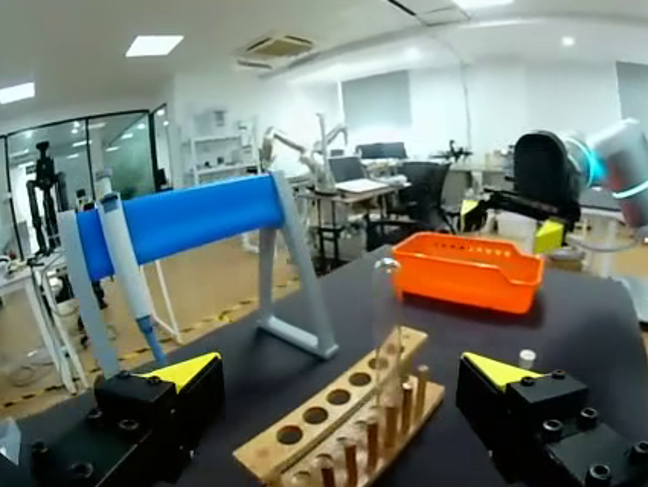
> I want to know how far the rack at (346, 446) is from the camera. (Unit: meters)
0.224 m.
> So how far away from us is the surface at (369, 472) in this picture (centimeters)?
24.7 cm.
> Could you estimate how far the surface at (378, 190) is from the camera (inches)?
91.5 in.
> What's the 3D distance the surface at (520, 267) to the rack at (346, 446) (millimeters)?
540 mm.
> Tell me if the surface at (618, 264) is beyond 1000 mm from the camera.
Yep.
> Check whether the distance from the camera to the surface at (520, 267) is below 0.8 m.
Yep.
